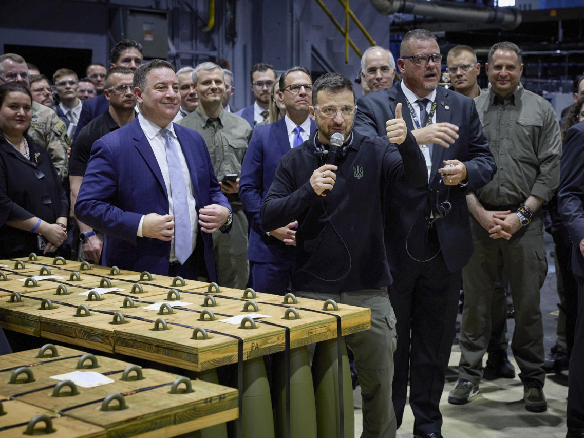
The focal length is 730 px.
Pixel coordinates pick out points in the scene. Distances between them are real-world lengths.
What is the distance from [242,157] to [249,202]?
1.13 metres

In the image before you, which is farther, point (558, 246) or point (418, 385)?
point (558, 246)

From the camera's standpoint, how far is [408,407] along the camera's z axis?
4.13 m

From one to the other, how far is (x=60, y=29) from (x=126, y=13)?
0.83m

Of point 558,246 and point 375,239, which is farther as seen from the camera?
point 558,246

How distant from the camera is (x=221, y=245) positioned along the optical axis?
4818 millimetres

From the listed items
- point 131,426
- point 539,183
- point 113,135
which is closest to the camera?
point 131,426

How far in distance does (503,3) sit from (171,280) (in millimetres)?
12782

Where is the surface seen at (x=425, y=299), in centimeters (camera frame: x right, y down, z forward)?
(64, 39, 350)

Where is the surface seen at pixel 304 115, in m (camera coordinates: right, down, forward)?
(0.07, -0.58, 4.02)

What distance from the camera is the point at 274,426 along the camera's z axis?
92.6 inches

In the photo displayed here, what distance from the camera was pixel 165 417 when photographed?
172cm

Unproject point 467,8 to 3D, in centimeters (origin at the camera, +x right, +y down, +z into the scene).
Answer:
(320, -385, 1319)

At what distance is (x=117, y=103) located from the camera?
4.30 meters

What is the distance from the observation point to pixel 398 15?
16381 mm

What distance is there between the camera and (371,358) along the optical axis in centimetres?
290

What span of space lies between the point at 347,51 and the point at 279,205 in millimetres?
7148

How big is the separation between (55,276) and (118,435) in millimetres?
1726

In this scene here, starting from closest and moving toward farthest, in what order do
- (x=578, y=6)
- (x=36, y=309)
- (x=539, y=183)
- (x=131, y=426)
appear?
(x=131, y=426)
(x=36, y=309)
(x=539, y=183)
(x=578, y=6)

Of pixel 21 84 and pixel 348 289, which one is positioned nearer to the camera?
pixel 348 289

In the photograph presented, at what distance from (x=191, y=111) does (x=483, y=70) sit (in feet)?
38.1

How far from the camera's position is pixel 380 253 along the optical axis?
298 centimetres

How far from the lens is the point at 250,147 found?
3970mm
